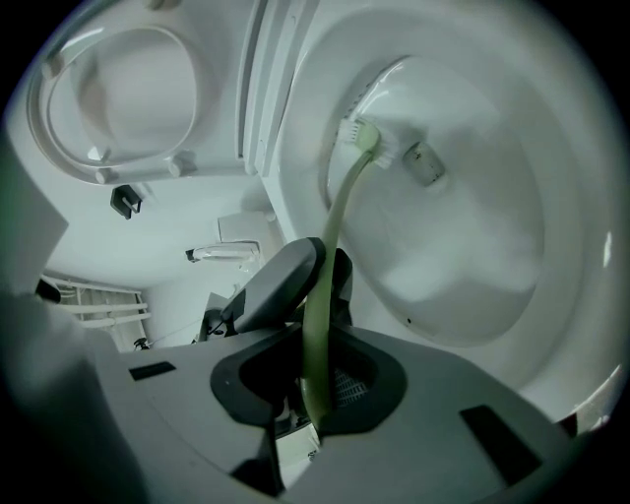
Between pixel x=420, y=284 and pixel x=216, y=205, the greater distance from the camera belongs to pixel x=216, y=205.
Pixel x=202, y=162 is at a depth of 0.248 meters.
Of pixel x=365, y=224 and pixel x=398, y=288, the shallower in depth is pixel x=398, y=288.
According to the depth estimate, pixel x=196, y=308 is 2.218 meters from the camera.
